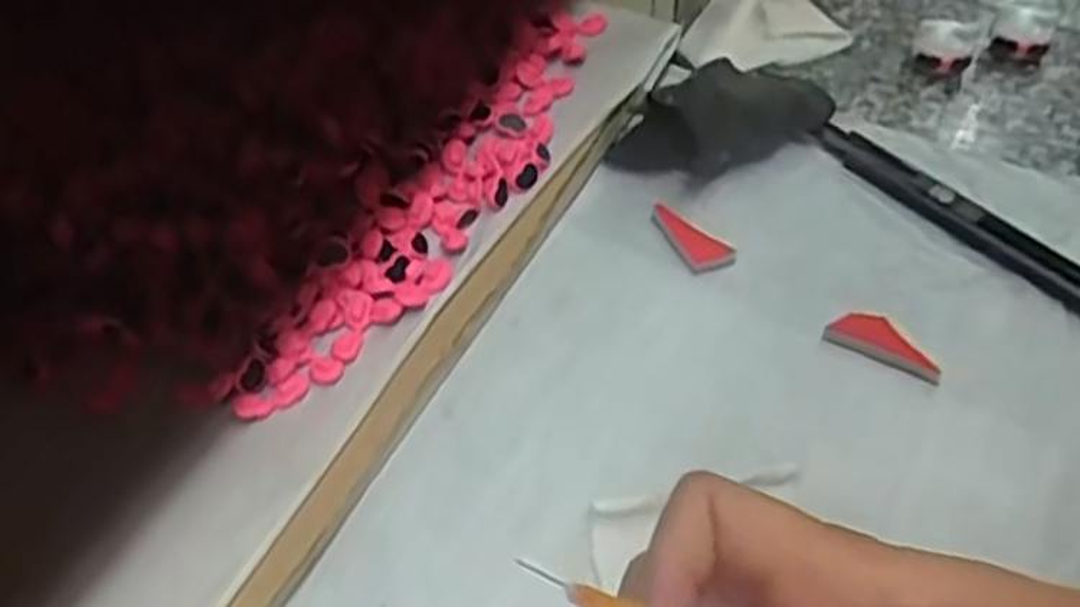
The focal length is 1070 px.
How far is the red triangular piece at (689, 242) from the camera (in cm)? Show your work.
Edges: (652, 209), (734, 260)
Physical size ≈ 3.5 cm
Size in pixels = √((734 - 652)² + (260 - 209)²) = 97 px
Distance = focal length × physical size / size in pixels = 1070 × 3.5 / 97 = 38.6 cm
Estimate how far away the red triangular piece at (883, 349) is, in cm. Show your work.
Edges: (825, 326), (940, 372)
Physical size ≈ 4.2 cm
Size in pixels = √((940 - 825)² + (372 - 326)²) = 124 px
Distance = focal length × physical size / size in pixels = 1070 × 4.2 / 124 = 36.2 cm
